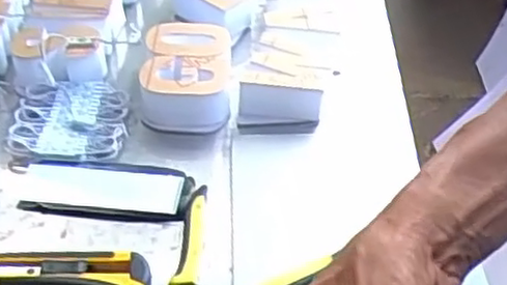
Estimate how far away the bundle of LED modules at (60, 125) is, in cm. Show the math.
Edge pixels: (7, 134), (127, 134)
True size ~ 11.3 cm
Size in pixels = 127 - 7 = 120 px
Focal length ~ 710 px
Depth = focal length * true size / size in pixels = 710 * 11.3 / 120 = 66.9 cm
